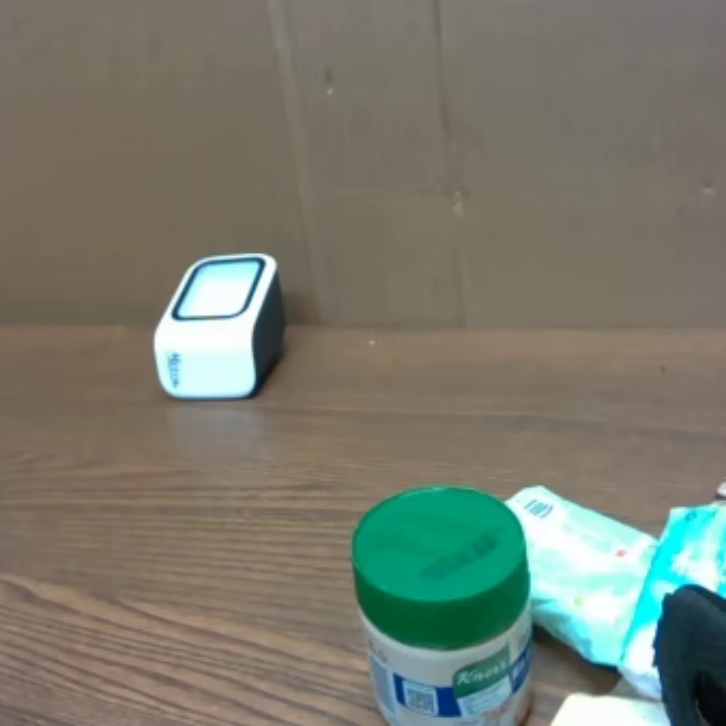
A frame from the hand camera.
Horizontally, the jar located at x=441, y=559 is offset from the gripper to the right.
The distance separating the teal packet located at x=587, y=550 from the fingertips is 0.266m.
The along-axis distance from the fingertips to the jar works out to 0.128m.
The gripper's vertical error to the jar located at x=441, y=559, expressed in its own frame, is 0.099m down.
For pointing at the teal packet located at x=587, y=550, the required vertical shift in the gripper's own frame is down.
